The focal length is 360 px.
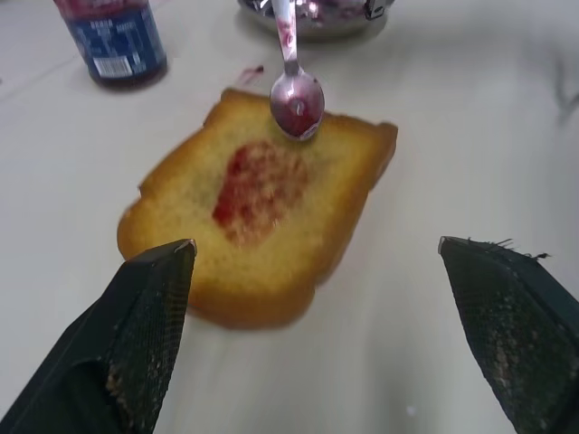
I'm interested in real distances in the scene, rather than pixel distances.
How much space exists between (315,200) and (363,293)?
0.155ft

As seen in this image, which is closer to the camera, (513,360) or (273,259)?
(513,360)

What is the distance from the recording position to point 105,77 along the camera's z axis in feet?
0.840

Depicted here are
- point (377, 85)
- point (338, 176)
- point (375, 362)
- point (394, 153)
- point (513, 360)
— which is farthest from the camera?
point (377, 85)

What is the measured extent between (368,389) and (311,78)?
0.145 metres

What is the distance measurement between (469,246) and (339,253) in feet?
0.260

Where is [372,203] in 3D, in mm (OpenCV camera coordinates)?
(45, -8, 193)

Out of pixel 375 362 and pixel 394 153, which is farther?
pixel 394 153

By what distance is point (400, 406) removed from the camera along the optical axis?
0.429 ft

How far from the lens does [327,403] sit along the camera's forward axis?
0.435ft

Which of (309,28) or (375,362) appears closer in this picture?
(375,362)

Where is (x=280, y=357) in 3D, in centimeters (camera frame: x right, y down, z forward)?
(-0.3, 5.6, 14.4)

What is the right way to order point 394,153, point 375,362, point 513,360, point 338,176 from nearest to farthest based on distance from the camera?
point 513,360 < point 375,362 < point 338,176 < point 394,153

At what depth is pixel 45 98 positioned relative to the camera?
0.268 meters

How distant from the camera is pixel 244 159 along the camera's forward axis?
7.23 inches

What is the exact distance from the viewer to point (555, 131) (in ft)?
0.732

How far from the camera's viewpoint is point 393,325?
0.149m

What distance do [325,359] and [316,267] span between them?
0.037m

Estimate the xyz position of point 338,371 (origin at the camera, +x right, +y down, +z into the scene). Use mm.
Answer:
(20, 60, 140)

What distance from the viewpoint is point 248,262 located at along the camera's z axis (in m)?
0.145

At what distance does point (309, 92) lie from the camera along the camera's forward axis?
0.177 meters

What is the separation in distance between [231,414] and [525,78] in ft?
0.963

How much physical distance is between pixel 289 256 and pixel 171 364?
72 mm
